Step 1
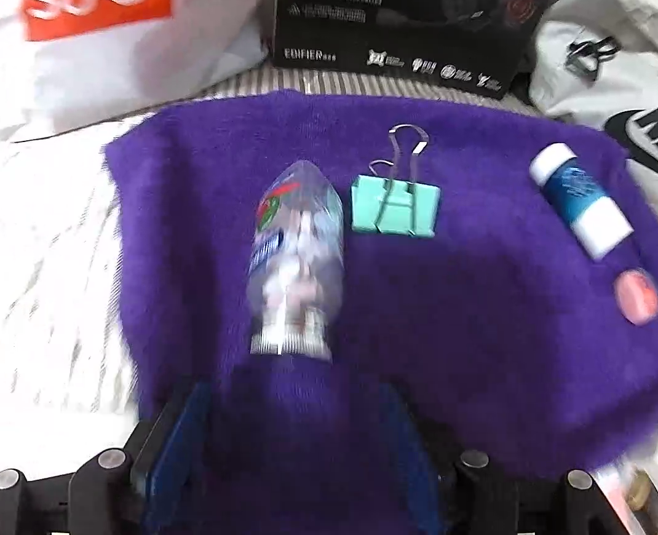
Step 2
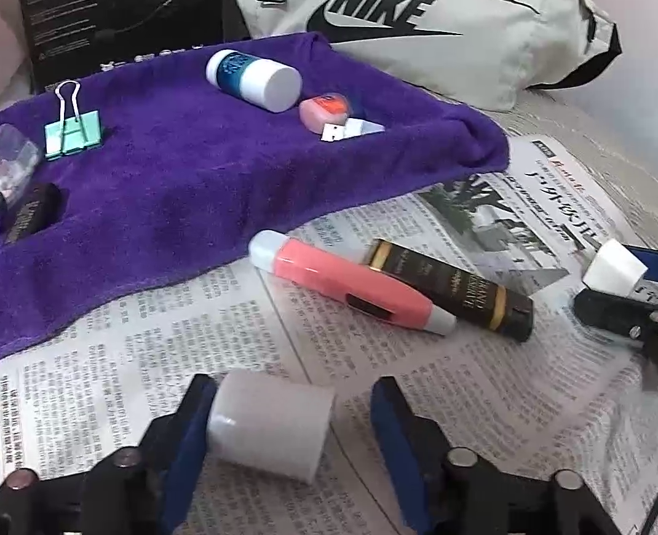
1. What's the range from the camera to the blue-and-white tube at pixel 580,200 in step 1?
Approximately 19.4 centimeters
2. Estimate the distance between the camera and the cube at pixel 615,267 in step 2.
Approximately 15.7 centimeters
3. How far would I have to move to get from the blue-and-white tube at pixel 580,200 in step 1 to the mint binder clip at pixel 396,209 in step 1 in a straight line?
Approximately 12.6 centimeters
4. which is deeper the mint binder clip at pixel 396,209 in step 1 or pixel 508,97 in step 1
Pixel 508,97 in step 1
